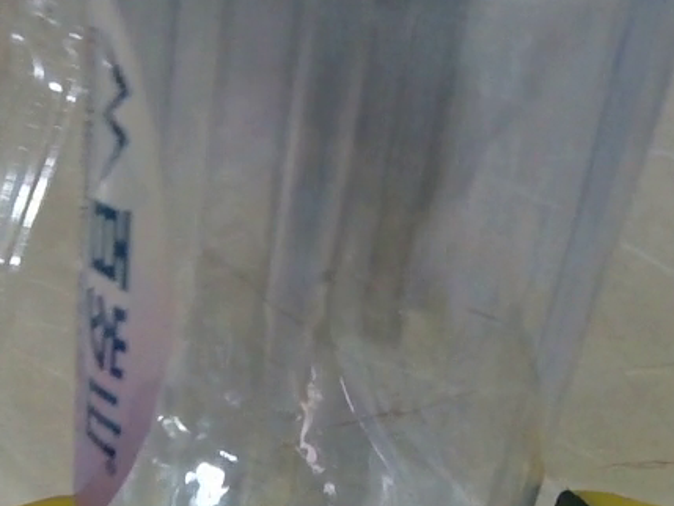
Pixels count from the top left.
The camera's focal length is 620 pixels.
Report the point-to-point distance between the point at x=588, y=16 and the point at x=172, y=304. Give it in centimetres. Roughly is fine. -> 8
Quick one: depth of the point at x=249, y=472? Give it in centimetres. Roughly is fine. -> 11
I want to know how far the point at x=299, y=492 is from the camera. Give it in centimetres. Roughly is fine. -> 11
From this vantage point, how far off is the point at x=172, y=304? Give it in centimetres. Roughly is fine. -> 11
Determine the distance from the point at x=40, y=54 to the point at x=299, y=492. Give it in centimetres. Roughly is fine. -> 9
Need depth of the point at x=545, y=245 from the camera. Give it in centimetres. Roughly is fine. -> 9
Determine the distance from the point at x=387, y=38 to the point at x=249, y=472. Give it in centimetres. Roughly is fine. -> 8
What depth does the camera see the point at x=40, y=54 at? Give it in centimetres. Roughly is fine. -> 11
